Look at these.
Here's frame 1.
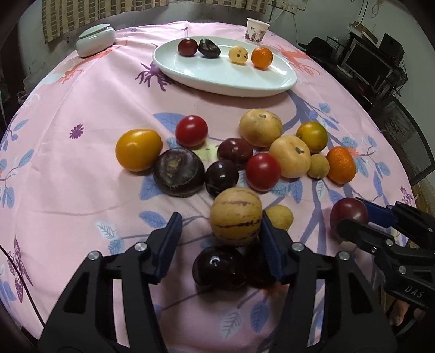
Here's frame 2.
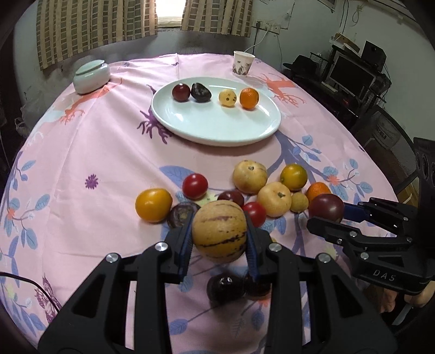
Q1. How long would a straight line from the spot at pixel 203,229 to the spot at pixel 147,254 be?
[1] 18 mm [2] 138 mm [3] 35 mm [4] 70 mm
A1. [3]

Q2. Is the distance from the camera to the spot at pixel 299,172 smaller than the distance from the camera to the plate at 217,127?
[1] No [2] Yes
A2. [2]

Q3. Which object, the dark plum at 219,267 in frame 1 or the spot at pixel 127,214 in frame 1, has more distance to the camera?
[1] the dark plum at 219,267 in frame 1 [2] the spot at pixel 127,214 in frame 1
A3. [2]

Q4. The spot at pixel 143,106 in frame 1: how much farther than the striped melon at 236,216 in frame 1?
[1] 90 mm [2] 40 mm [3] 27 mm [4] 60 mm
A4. [1]

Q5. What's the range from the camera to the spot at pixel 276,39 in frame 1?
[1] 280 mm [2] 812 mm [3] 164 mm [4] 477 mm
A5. [4]

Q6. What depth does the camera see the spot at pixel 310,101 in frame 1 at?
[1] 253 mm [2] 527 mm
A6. [1]

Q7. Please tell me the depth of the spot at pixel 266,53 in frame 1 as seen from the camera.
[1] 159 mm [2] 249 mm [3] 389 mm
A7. [2]

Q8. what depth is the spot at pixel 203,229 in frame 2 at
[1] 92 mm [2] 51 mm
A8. [1]

